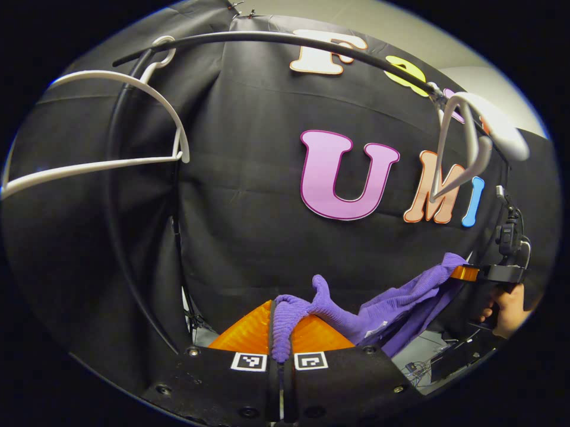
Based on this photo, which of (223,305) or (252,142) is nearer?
(252,142)

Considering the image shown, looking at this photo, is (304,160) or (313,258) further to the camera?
(313,258)

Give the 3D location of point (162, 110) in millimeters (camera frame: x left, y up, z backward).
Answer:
(259, 253, -283)

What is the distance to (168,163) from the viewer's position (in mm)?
400

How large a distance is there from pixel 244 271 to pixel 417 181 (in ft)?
2.205

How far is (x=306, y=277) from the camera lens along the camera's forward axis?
592mm

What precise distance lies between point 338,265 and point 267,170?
1.338 ft

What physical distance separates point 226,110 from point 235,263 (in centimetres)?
51.4

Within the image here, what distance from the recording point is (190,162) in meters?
0.464

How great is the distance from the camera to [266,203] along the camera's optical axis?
52.4 centimetres

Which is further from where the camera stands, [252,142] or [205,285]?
[205,285]

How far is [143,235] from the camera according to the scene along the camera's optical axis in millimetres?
363

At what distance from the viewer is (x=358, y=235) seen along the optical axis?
0.570m

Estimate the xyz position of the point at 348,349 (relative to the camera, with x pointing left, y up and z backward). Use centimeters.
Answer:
(-3.0, -7.2, -6.3)

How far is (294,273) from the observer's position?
0.584 meters

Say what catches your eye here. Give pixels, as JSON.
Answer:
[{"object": "purple knit garment", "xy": [404, 296]}, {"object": "black rail", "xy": [268, 38]}, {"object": "bare white hanger", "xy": [95, 118]}]

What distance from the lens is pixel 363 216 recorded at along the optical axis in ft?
1.833

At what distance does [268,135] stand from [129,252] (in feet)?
1.602
